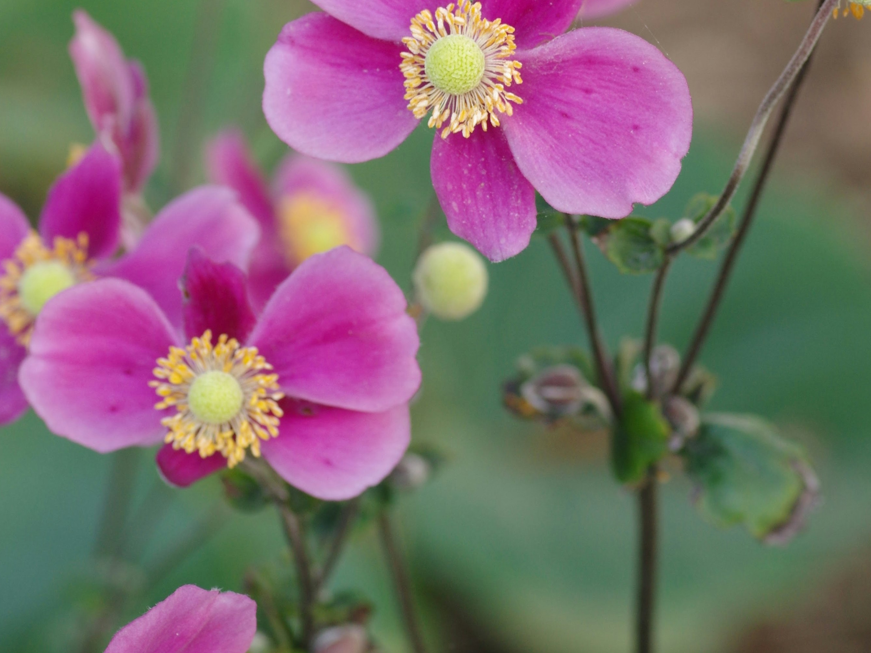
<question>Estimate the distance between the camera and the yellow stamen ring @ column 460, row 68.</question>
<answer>0.34 m</answer>
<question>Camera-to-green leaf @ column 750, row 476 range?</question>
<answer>0.38 m</answer>
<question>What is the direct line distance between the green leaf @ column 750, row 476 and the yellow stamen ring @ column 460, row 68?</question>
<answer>0.08 m</answer>
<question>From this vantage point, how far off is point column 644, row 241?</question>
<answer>0.35 m</answer>
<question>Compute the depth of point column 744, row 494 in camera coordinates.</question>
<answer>0.37 m</answer>
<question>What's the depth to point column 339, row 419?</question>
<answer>0.35 m</answer>
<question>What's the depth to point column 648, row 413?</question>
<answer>0.37 m</answer>
